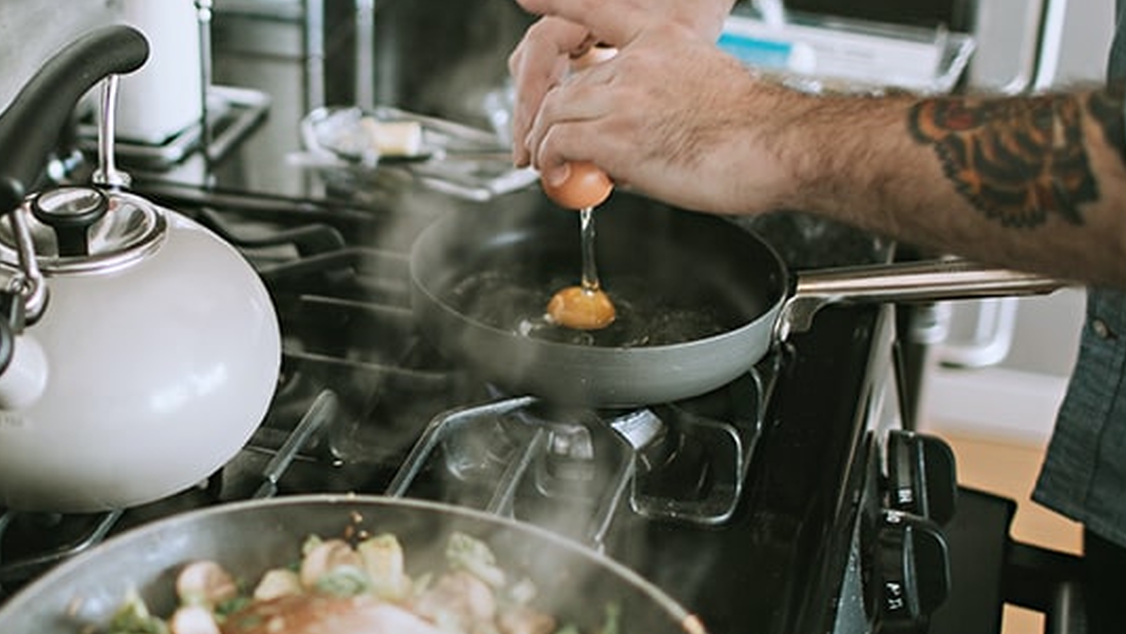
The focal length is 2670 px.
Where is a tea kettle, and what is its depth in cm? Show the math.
Position in the image: (74, 321)
Opposite edges: (62, 51), (87, 510)
Size in pixels = √((87 − 62)² + (510 − 51)²) = 460 px
Physical size ≈ 22.3 cm
Depth = focal length × physical size ÷ size in pixels = 2670 × 22.3 ÷ 460 = 129.4 cm
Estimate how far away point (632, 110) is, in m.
1.44
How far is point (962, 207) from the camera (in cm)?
133.7
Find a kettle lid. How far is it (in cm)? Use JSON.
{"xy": [81, 228], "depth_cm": 131.2}
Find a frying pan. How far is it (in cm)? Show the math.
Position in the image: (655, 291)
Opposite edges: (415, 298), (1059, 285)
Size in pixels = √((1059 − 415)² + (298 − 285)²) = 644 px
Physical size ≈ 37.7 cm
Depth = focal length × physical size ÷ size in pixels = 2670 × 37.7 ÷ 644 = 156.3 cm
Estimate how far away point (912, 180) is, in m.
1.35
